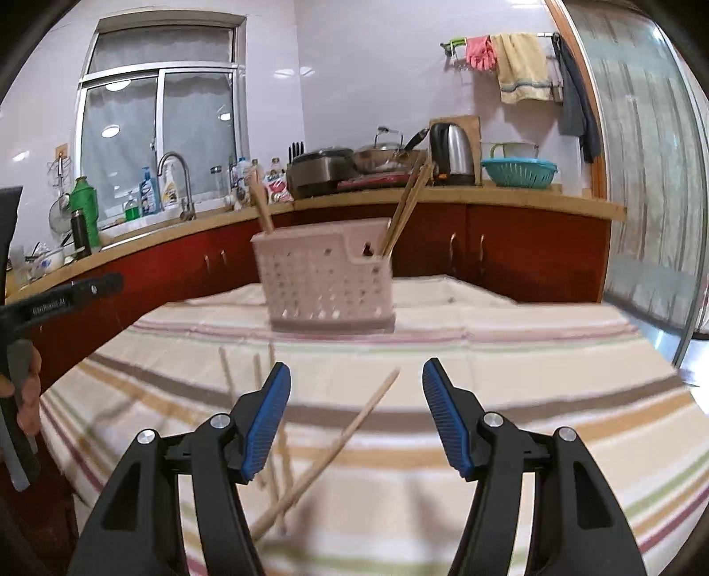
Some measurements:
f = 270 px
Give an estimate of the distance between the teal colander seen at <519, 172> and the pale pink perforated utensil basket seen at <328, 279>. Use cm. approximately 78.8cm
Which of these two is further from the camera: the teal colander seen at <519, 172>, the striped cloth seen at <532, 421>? the teal colander
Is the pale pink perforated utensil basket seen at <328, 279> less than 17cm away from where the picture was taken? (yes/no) no
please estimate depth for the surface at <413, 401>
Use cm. approximately 24.3cm
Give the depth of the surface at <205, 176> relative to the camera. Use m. approximately 1.379m
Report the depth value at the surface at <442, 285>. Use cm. approximately 54.9cm
